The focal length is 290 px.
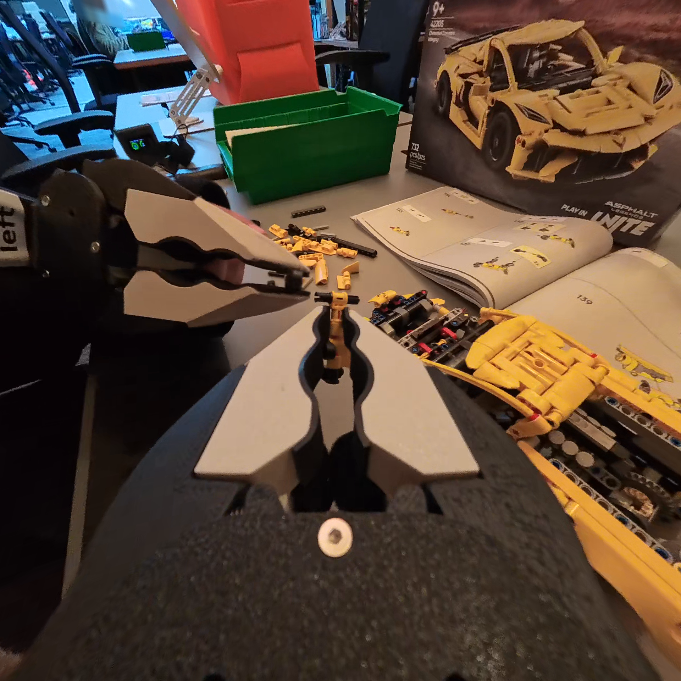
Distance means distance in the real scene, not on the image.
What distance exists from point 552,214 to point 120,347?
1.765 ft

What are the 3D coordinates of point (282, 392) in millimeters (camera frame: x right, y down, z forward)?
(-17, 15, 85)

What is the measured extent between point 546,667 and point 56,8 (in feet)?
19.44

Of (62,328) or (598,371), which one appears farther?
(62,328)

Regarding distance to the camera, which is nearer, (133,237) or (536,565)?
(536,565)

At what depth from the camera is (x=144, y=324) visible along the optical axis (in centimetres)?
15.3

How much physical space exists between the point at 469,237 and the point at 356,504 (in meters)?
0.34

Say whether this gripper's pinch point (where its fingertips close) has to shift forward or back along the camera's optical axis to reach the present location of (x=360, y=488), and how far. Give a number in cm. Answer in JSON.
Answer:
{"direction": "forward", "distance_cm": 3.3}

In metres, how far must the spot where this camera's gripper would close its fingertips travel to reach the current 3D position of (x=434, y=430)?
0.09

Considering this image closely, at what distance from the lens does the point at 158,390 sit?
0.23m

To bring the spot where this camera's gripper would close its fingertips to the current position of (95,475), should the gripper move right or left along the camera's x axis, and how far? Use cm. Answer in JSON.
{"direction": "left", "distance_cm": 15.6}

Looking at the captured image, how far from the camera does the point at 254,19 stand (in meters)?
0.72

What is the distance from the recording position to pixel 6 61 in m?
3.80

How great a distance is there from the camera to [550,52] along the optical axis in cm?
32.3

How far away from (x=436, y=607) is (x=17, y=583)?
0.910 ft

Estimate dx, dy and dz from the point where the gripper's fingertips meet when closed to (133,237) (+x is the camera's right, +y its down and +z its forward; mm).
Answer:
(-116, -43, 10)

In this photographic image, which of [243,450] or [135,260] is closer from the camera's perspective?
[243,450]

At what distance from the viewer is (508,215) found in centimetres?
40.7

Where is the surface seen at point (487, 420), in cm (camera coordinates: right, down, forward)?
(3.9, 2.1, 7.6)

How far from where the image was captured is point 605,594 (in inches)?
6.06

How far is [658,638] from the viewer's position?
11.9 centimetres

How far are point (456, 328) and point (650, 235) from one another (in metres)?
0.28

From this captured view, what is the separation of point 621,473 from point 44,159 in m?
1.09

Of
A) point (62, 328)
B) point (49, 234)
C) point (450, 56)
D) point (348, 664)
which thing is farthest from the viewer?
point (450, 56)

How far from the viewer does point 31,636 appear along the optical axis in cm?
15.8

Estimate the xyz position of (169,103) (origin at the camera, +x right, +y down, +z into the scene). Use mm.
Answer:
(-657, -907, 1095)

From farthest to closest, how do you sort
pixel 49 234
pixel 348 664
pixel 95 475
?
1. pixel 95 475
2. pixel 49 234
3. pixel 348 664
